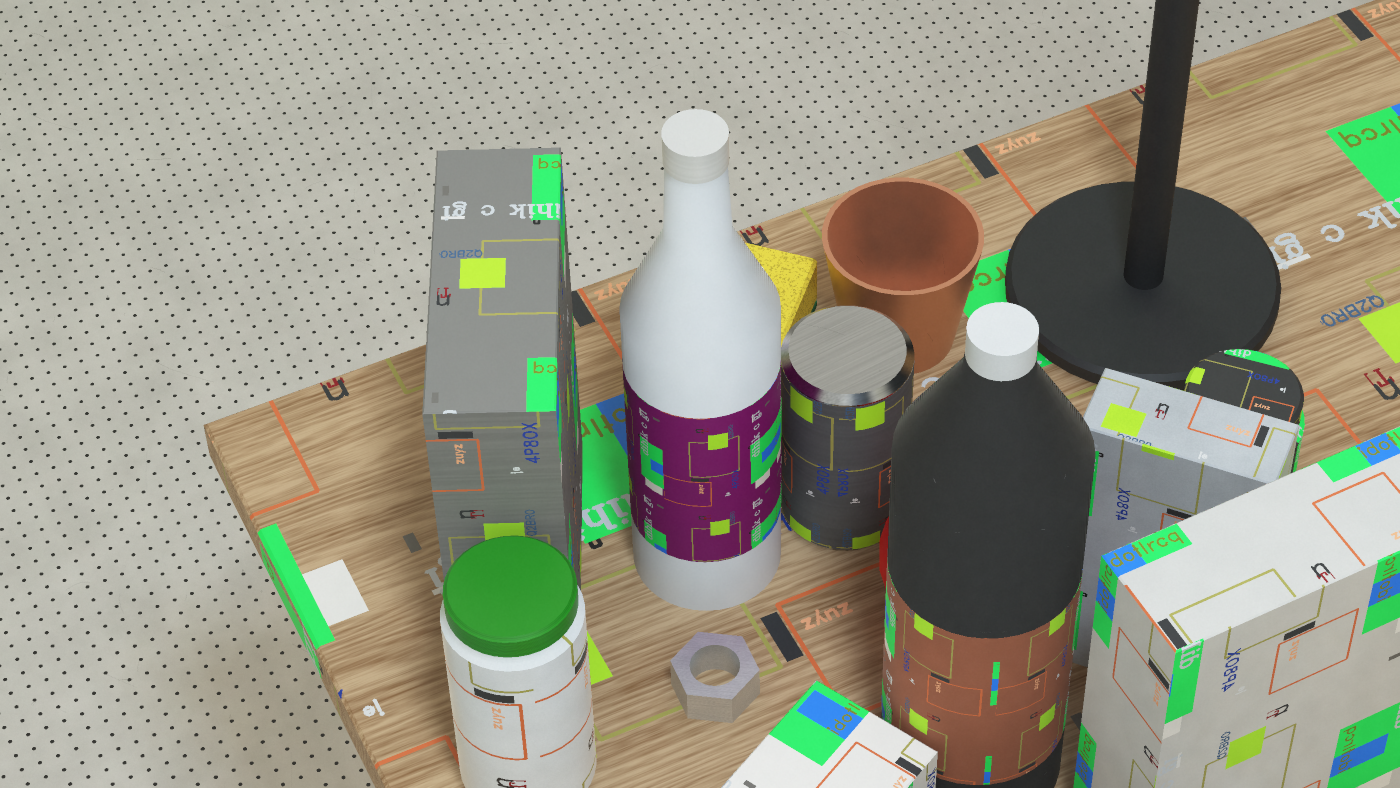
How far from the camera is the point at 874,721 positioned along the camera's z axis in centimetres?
151.4

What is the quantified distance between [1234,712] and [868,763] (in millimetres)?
176

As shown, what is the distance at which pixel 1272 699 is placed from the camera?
143.4 centimetres

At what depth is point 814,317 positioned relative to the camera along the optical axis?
1.607 metres

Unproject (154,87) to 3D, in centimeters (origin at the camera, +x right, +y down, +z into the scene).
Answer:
(-48.5, -27.2, 288.4)

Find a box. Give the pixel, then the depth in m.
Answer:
(502, 354), 1.459 m

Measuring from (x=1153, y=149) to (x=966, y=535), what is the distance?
1.221ft

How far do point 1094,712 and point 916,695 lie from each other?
0.082 meters

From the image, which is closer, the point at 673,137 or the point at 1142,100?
the point at 673,137

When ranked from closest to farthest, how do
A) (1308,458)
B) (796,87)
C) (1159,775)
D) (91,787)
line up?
(1159,775) < (1308,458) < (91,787) < (796,87)

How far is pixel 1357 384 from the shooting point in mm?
1732

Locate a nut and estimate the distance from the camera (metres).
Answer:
(710, 658), 1.611 metres

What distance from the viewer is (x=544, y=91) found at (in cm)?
287.1

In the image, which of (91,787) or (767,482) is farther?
(91,787)

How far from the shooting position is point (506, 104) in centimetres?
286.1

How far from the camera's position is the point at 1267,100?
6.151 feet

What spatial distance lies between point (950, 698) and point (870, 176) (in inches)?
53.52

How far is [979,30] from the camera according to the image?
2.911m

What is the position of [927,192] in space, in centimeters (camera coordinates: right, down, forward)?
(12.1, -10.7, 173.0)
